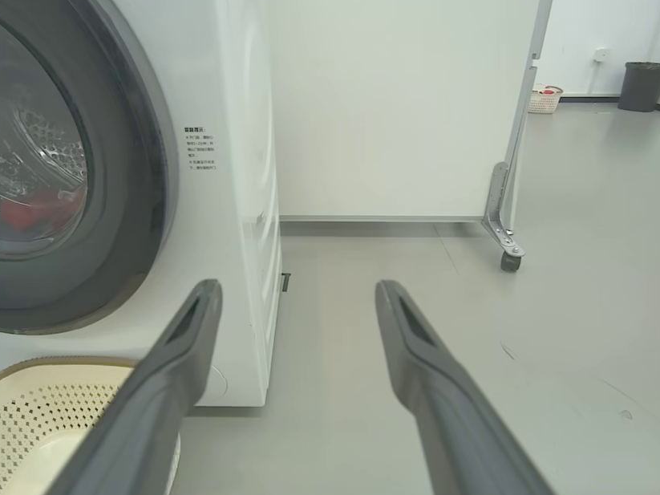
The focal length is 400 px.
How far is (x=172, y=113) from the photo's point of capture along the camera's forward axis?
40.9 centimetres

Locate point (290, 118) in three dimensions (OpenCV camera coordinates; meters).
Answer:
(-0.106, -0.336, 1.051)

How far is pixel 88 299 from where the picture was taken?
449 millimetres

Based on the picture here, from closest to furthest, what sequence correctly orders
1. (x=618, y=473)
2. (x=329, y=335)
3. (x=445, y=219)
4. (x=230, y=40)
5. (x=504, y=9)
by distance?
(x=230, y=40), (x=618, y=473), (x=329, y=335), (x=504, y=9), (x=445, y=219)

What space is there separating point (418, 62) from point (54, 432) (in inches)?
42.78

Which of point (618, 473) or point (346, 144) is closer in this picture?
point (618, 473)

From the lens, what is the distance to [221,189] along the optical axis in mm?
448

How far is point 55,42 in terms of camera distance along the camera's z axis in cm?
34.9

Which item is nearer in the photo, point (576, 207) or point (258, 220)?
point (258, 220)

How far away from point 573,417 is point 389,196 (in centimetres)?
69.3

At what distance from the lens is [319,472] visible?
0.56 m

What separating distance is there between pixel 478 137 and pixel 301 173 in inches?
18.54

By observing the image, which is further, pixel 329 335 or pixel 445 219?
pixel 445 219

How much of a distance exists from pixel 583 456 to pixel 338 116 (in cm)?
87.6

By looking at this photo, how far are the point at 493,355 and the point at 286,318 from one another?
44.0 cm

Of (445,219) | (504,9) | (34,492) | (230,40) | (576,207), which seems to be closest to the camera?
(230,40)

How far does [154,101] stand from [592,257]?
3.933 ft

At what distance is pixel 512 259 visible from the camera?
1065 millimetres

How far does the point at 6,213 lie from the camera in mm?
474

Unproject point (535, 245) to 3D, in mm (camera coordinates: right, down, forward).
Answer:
(593, -2, 1214)

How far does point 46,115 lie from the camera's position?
1.354ft

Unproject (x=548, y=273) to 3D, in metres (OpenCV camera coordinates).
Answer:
(0.562, 0.071, 1.074)

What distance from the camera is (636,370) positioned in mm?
768
